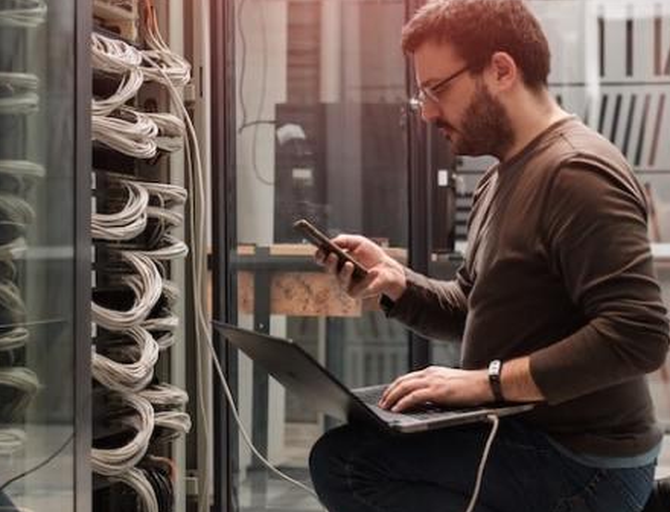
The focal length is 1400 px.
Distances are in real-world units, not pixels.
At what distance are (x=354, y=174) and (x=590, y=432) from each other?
1930 mm

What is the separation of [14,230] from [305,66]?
7.15 feet

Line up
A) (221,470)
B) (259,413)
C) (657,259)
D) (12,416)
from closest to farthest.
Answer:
(12,416)
(221,470)
(259,413)
(657,259)

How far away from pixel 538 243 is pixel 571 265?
86 millimetres

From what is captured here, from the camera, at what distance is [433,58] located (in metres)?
2.66

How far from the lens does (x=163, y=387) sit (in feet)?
9.61

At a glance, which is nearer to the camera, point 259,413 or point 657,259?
point 259,413

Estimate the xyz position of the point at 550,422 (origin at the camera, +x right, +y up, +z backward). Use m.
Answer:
(0.39, -0.30, -2.53)

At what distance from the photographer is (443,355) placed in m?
5.64

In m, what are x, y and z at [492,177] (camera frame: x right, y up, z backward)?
(0.31, 0.15, -2.75)

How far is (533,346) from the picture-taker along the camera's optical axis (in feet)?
8.28

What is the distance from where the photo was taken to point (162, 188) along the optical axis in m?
2.89

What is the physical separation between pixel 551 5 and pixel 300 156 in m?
2.71

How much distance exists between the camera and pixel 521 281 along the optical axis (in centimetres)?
251

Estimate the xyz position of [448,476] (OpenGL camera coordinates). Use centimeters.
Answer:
(21, -40, -257)

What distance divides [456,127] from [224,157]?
3.26ft

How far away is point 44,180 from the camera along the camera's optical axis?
7.57 ft

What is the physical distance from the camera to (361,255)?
2.83 m

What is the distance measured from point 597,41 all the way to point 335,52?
8.16ft

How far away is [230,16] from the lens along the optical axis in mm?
3575

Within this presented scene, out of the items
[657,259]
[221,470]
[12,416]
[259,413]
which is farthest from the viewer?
[657,259]

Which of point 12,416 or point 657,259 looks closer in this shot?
point 12,416

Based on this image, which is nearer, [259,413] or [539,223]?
[539,223]
